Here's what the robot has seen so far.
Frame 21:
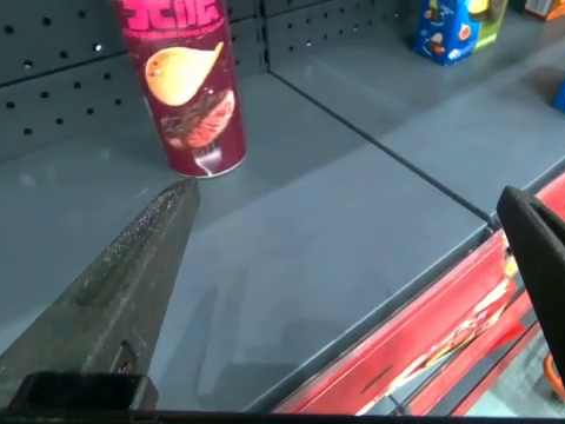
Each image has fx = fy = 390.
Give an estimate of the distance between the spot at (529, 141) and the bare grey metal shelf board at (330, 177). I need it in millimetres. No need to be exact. Roughly 155 millimetres.
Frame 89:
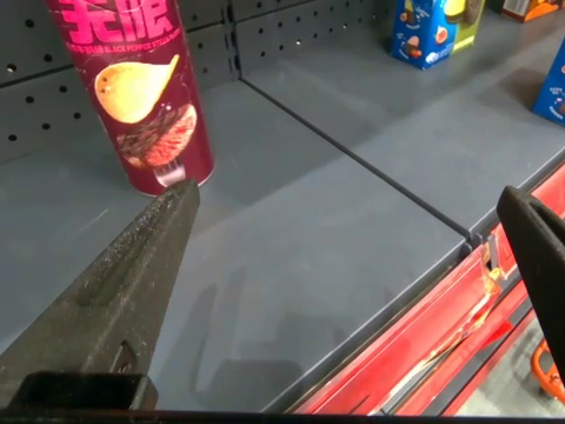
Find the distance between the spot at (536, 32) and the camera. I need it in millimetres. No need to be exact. It's roughly 394 millimetres from the lens.
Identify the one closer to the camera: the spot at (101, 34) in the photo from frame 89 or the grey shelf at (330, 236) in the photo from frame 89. The spot at (101, 34) in the photo from frame 89 sits closer.
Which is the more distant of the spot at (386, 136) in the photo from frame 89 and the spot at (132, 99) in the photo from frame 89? That would be the spot at (386, 136) in the photo from frame 89.
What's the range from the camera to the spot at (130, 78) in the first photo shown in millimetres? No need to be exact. That's 308 millimetres.
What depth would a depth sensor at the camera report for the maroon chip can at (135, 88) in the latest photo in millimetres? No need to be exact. 203 millimetres.
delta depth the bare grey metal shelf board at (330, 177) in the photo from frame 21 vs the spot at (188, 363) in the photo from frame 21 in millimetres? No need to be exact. Roughly 81 millimetres farther from the camera.
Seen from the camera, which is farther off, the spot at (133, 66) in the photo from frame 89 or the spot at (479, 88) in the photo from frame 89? Looks like the spot at (479, 88) in the photo from frame 89.
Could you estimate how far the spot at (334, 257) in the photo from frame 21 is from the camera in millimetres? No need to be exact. The spot at (334, 257) in the photo from frame 21 sits about 209 millimetres away.
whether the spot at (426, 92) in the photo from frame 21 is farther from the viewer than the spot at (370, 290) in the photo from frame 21 Yes
